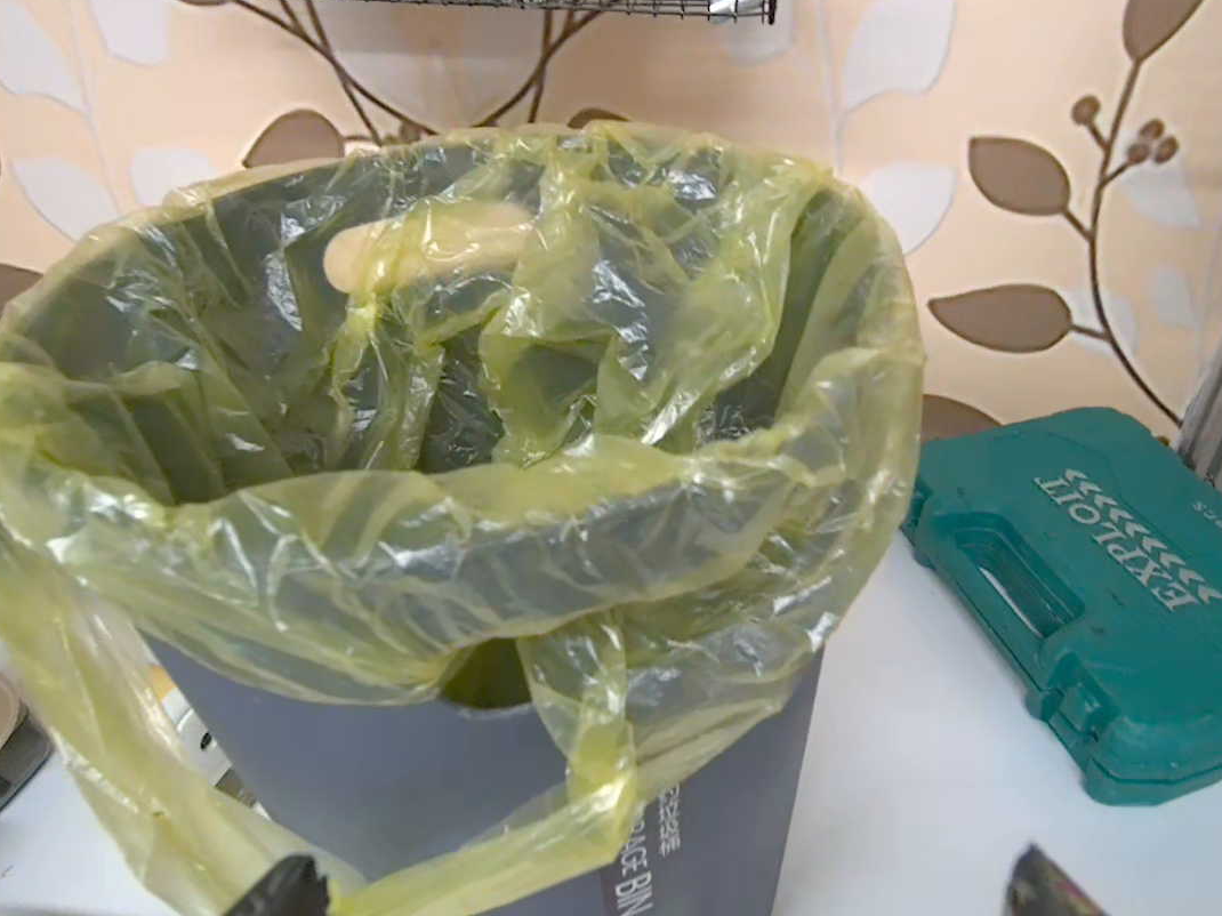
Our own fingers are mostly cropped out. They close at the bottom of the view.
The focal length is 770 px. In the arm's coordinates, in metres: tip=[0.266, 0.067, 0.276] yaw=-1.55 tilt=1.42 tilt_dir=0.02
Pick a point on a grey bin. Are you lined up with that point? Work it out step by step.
Grey bin: pixel (500, 809)
Spot straight below the gripper: below the picture
Gap right in the picture ≈ -0.037 m
Gap up in the picture ≈ 0.045 m
Picture right, in the arm's axes = (cos(yaw), sin(yaw)) = (cos(-1.55), sin(-1.55)) = (0.021, -1.000)
Picture up, in the arm's axes = (-sin(yaw), cos(yaw)) = (1.000, 0.021)
Move = gap right × picture right + gap up × picture up = -0.037 × (0.021, -1.000) + 0.045 × (1.000, 0.021) = (0.044, 0.038) m
New position = tip + move = (0.266, 0.067) + (0.044, 0.038) = (0.310, 0.105) m
Length of the move = √(0.044² + 0.038²) = 0.058 m
Lined up (within 0.02 m)? 0.058 ≥ 0.02, so no
